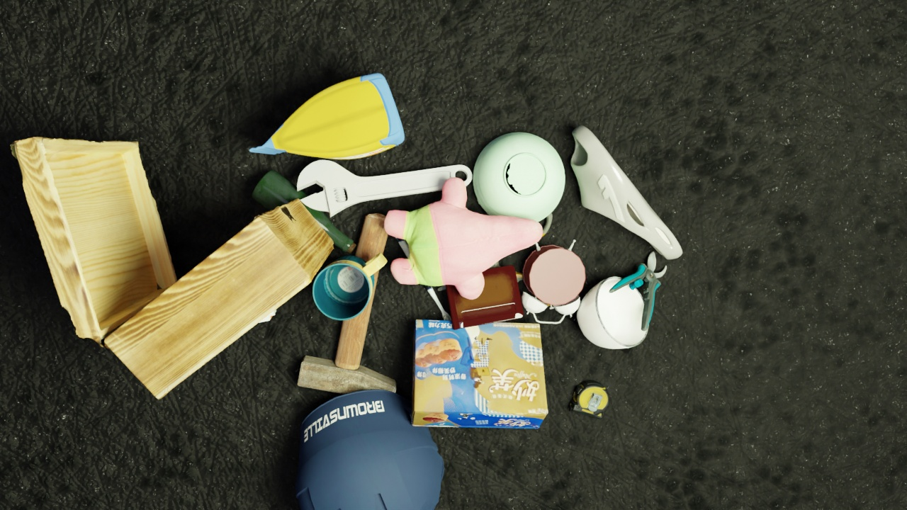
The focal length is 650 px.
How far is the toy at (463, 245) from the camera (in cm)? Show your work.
Edges: (384, 229), (542, 229)
True size across the line of sight: about 24.1 cm
Size in the image = 542 - 384 = 158 px
Depth = focal length * true size / size in the image = 650 * 24.1 / 158 = 99.1 cm
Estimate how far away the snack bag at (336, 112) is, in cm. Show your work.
Edges: (250, 151), (395, 104)
True size across the line of sight: about 22.3 cm
Size in the image = sqrt((395 - 250)^2 + (151 - 104)^2) = 152 px
Depth = focal length * true size / size in the image = 650 * 22.3 / 152 = 95.4 cm
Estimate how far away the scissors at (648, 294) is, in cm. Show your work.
Edges: (610, 292), (655, 251)
True size across the line of sight: about 9.8 cm
Size in the image = sqrt((655 - 610)^2 + (292 - 251)^2) = 61 px
Depth = focal length * true size / size in the image = 650 * 9.8 / 61 = 104.4 cm
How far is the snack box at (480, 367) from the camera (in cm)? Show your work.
Edges: (413, 375), (544, 375)
True size across the line of sight: about 20.8 cm
Size in the image = 544 - 413 = 131 px
Depth = focal length * true size / size in the image = 650 * 20.8 / 131 = 103.2 cm
